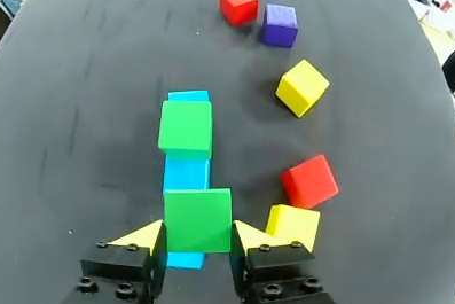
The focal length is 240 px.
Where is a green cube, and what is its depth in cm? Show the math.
Pixel: (198, 217)
Edges: (163, 222), (232, 220)
Size in pixels = √((232 − 163)² + (222 − 220)²) = 69 px
Real size ≈ 3.3 cm
Distance = focal length × real size / size in pixels = 240 × 3.3 / 69 = 11.5 cm
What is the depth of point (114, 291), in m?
0.063
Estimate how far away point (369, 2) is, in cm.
24.3
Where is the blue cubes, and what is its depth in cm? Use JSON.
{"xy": [187, 174], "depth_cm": 16.1}
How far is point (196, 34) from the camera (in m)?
0.237
